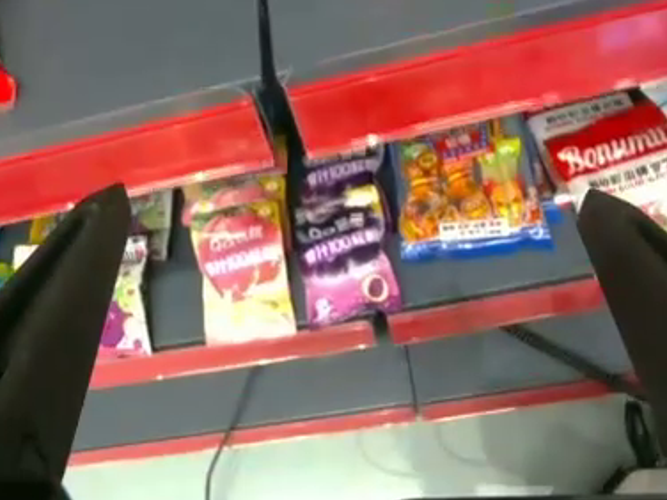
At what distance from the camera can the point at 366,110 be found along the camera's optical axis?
292 millimetres

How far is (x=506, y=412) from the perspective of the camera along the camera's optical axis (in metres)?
1.016

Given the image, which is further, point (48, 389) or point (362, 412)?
point (362, 412)

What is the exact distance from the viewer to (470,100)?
0.292 metres

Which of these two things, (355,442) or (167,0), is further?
(355,442)

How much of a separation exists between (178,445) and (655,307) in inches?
41.80

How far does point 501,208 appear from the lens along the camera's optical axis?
2.100ft

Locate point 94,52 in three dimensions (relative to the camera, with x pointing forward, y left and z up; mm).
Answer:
(330, 139, 115)

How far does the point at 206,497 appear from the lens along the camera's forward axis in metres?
1.061

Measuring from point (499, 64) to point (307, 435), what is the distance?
0.862 meters

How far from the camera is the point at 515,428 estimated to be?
1008mm

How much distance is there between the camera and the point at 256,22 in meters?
0.308

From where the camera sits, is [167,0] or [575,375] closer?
[167,0]

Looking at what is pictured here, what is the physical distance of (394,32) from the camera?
0.921 feet

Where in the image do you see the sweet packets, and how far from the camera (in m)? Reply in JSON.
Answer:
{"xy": [460, 187], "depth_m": 0.657}

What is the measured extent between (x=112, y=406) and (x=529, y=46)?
3.359 ft

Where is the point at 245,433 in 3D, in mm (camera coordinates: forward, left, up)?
(1034, 157, -325)

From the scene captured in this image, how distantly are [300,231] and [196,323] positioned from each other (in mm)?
167
